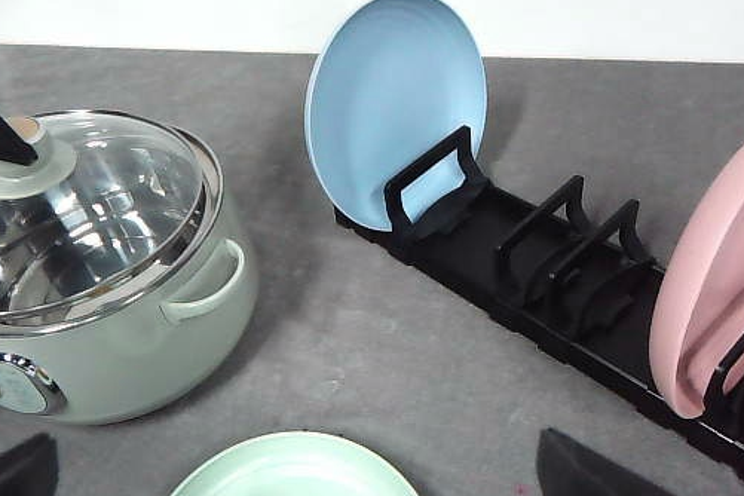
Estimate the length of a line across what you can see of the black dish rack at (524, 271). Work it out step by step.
Actual size ≈ 12.8 cm
Edges: (546, 351), (638, 207)
Size in the image = √((638 - 546)² + (351 - 207)²) = 171 px
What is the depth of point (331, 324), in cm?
57.9
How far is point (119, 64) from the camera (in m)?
0.947
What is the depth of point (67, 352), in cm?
45.8
